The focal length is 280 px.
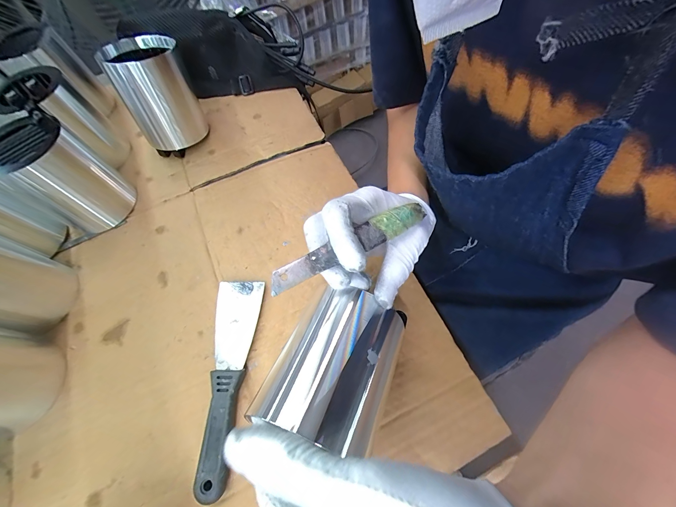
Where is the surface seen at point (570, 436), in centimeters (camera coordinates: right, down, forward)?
(12.6, 9.9, 15.5)

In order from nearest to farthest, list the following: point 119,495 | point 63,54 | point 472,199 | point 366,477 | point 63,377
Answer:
point 366,477 < point 472,199 < point 119,495 < point 63,377 < point 63,54

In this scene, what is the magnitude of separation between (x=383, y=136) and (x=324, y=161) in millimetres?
1188

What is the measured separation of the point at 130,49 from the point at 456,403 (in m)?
0.558

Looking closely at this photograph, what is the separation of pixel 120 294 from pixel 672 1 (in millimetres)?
473

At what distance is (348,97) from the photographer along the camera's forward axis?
1.500 metres

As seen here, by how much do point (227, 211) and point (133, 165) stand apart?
182 mm

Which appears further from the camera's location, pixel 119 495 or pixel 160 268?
pixel 160 268

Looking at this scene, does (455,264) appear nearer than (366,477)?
No

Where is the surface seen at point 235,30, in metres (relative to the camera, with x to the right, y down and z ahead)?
(-0.158, -0.345, 0.440)

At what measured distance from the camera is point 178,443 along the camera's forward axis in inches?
10.29

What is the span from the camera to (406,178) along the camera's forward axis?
1.045 ft

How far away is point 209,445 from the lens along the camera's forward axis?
0.811ft

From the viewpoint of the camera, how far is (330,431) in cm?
17.8

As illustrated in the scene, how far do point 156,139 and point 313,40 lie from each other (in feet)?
4.472

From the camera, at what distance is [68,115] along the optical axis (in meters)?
0.358

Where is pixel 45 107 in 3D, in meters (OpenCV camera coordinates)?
(-0.332, -0.166, 0.323)

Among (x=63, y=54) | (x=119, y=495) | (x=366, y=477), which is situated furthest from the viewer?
(x=63, y=54)

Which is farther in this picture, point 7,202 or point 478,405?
point 7,202

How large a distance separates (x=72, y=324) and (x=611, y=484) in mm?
465

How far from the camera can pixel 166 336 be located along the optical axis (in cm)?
30.4

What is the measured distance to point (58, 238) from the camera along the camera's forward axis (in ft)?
1.200

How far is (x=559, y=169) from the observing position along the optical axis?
19.0 cm
